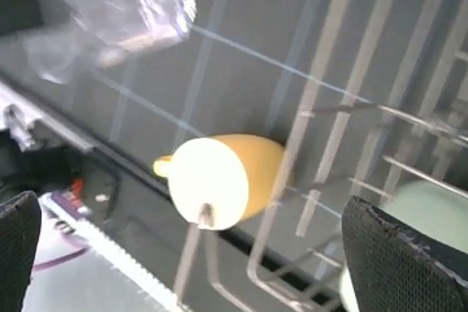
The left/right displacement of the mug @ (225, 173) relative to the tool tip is 0.9 inches right.
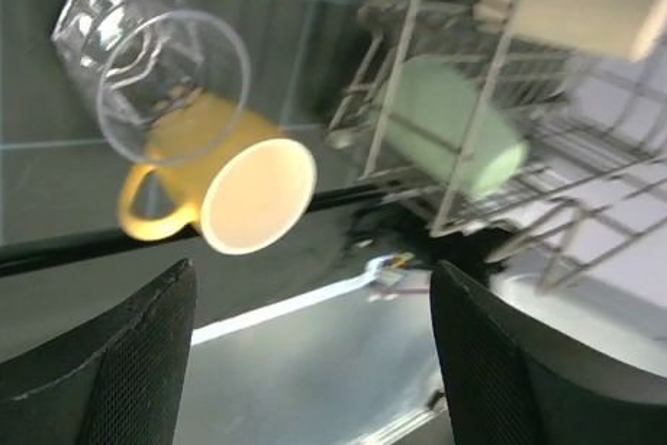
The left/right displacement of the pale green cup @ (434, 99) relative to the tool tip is 3.4 inches right.
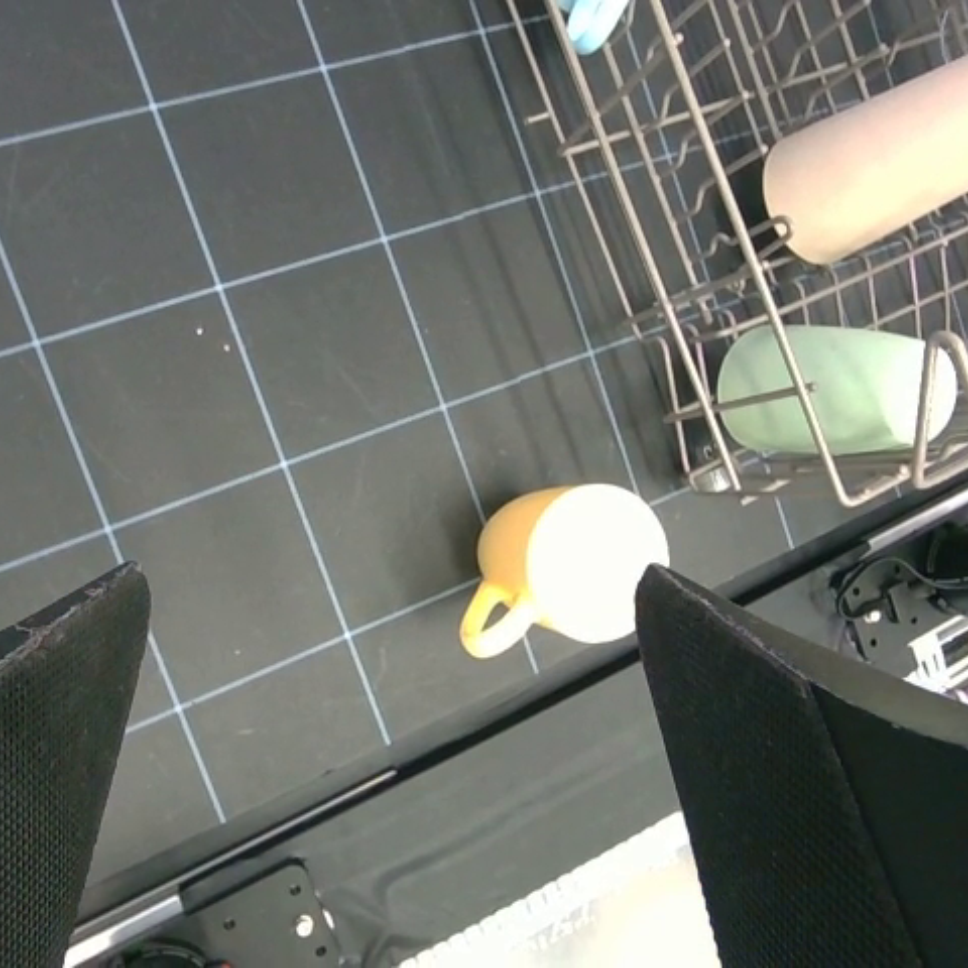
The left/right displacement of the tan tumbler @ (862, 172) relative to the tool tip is 10.4 inches right.
